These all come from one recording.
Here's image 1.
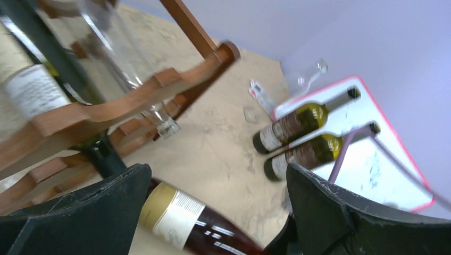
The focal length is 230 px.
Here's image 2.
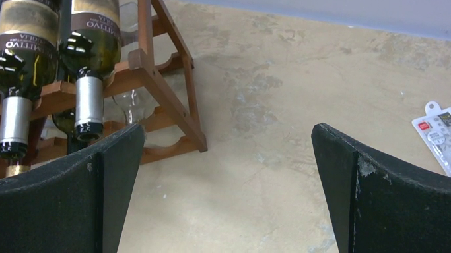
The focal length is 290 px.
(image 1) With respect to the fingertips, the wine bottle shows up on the right side of the frame.
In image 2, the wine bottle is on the left.
